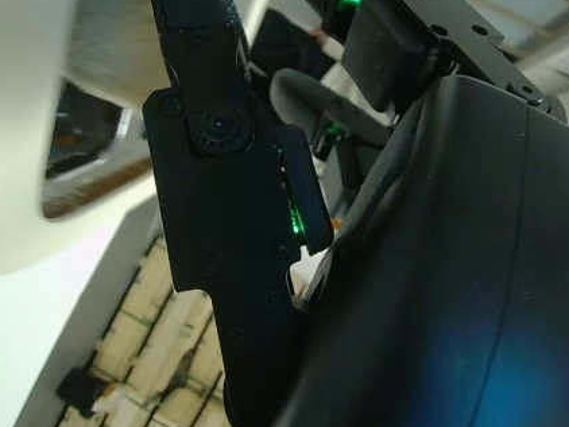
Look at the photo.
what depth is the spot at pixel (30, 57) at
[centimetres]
The depth is 7.8 centimetres.
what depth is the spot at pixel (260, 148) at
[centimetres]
The depth is 7.5 centimetres.
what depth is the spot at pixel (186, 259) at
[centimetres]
The depth is 7.4 centimetres.
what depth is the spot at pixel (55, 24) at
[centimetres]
The depth is 7.7 centimetres.
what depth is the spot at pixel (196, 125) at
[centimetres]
The depth is 7.5 centimetres.
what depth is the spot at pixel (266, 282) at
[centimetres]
The depth is 7.3 centimetres.
